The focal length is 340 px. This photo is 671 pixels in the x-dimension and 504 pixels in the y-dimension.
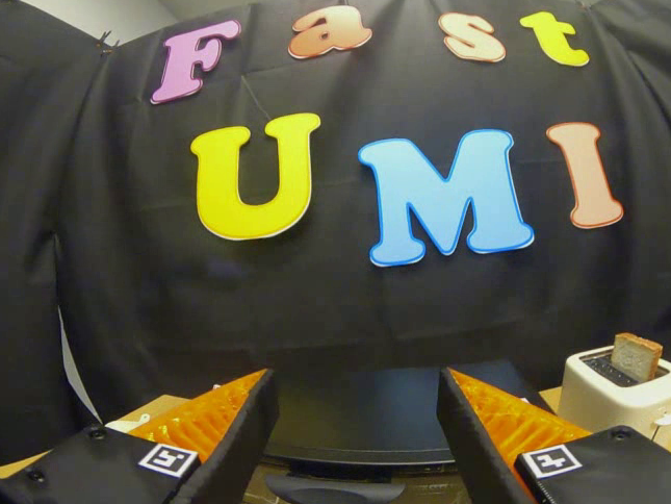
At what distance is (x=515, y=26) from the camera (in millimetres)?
630

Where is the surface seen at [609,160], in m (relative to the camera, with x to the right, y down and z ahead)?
(0.651, -0.244, 0.572)

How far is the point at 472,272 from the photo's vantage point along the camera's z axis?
617 millimetres

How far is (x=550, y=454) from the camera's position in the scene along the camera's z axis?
58mm

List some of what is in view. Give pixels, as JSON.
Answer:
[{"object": "oven", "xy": [358, 464]}, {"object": "black cloth", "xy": [4, 272]}, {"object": "door handle", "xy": [327, 493]}, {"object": "white toaster", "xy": [625, 397]}]

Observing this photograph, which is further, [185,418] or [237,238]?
[237,238]

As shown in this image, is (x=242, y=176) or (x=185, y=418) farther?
(x=242, y=176)

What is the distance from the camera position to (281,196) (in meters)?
0.676

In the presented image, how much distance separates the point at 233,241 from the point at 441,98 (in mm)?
581

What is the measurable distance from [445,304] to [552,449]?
586 millimetres

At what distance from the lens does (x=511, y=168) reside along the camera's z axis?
0.616 metres

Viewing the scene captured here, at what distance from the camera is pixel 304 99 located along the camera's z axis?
2.279 feet

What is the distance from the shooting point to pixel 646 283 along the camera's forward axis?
21.11 inches

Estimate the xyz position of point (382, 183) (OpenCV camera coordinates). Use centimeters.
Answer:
(9.2, -15.5, 65.0)

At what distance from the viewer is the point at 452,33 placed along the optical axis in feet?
2.167

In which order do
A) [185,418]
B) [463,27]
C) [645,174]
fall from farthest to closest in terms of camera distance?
[463,27] > [645,174] > [185,418]

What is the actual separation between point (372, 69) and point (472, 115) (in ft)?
0.879

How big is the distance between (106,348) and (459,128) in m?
1.088
